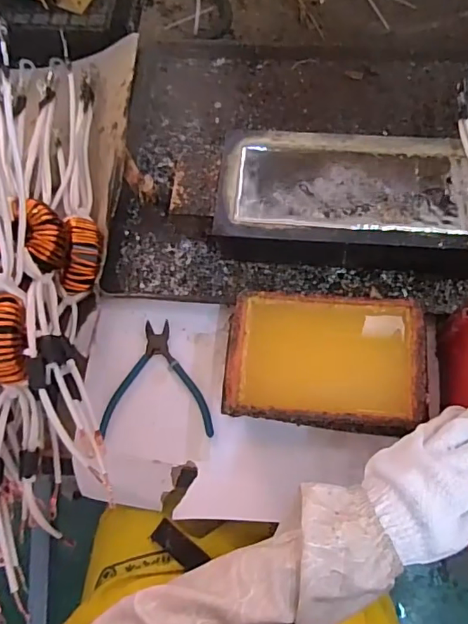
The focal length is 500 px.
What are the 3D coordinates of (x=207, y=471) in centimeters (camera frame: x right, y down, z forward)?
(-2.8, 17.4, 55.3)

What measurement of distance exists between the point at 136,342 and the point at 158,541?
224 millimetres

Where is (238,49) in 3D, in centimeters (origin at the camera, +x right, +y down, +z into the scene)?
(0.9, -37.7, 72.2)

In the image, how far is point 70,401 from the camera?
521 millimetres

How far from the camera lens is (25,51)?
71.4cm

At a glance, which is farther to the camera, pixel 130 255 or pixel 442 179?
pixel 130 255

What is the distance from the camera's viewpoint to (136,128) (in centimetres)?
70.7

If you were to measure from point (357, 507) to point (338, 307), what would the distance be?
0.718 ft

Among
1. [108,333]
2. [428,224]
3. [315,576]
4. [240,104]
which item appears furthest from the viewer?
[240,104]

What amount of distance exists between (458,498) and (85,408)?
0.37 meters

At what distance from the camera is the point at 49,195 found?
0.65 m

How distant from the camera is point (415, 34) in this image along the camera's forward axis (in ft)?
2.35

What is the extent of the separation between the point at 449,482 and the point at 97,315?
1.397 feet

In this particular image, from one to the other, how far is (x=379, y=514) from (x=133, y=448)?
0.30m

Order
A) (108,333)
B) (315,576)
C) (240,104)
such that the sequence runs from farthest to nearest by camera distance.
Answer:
(240,104), (108,333), (315,576)

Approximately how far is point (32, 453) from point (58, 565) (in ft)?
2.08

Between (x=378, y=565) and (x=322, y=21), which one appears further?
(x=322, y=21)

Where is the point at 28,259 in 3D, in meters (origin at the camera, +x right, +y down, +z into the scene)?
(-0.211, -0.055, 0.546)

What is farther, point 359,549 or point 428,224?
point 428,224

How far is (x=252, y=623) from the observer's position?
1.113 feet

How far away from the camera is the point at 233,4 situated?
0.77m

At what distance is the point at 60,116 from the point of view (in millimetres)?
665

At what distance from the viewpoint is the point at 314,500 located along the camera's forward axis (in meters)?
0.38
